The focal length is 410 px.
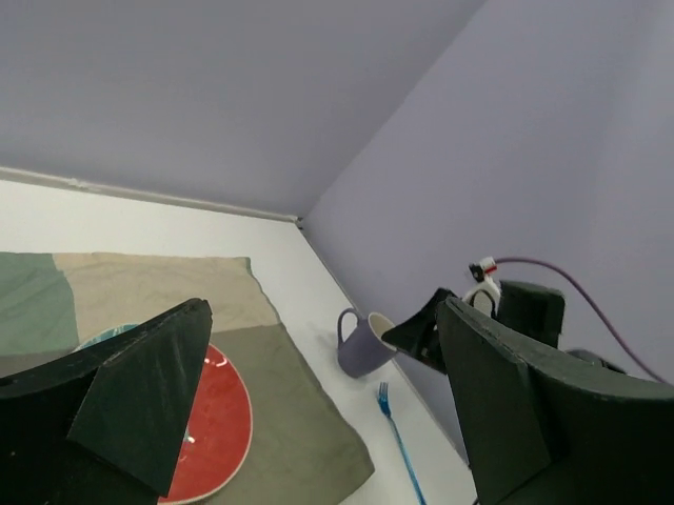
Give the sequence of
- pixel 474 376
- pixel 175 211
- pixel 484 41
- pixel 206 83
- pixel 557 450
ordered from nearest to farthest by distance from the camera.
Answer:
pixel 557 450, pixel 474 376, pixel 206 83, pixel 175 211, pixel 484 41

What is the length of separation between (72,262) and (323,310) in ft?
1.48

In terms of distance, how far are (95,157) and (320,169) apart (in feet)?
1.57

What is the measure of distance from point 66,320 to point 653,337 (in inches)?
33.01

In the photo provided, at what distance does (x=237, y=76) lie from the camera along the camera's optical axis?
648 millimetres

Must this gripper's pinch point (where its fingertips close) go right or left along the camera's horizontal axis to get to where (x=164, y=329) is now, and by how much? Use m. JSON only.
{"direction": "left", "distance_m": 0.042}

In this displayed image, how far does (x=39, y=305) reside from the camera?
0.44 metres

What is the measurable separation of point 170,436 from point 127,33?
0.56 meters

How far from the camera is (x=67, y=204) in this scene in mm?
579

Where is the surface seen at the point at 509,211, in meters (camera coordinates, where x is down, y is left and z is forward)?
(-0.090, -0.328, 0.795)

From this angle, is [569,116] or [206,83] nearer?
[206,83]

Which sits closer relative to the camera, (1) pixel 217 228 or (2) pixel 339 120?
(1) pixel 217 228

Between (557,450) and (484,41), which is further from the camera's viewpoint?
(484,41)

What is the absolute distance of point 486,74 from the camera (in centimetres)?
82.5

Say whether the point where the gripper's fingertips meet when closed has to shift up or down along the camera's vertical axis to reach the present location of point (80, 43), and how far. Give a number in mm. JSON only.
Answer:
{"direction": "up", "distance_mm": 276}

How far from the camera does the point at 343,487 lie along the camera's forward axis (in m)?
0.54

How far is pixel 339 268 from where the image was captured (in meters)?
1.02

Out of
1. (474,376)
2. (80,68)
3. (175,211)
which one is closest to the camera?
(474,376)

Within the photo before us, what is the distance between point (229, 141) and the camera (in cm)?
74.4

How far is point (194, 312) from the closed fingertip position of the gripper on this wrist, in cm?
4.4

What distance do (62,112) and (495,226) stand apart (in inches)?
29.06

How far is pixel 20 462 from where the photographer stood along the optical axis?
63 mm

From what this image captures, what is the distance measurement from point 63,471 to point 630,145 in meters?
0.85

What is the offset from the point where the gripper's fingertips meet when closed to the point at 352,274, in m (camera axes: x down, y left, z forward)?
(0.021, -0.035, 0.849)

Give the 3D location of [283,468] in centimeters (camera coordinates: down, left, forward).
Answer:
(25.7, 6.9, 50.0)

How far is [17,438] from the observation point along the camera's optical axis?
0.202 ft

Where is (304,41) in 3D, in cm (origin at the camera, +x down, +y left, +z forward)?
(-35.4, 5.7, 66.7)
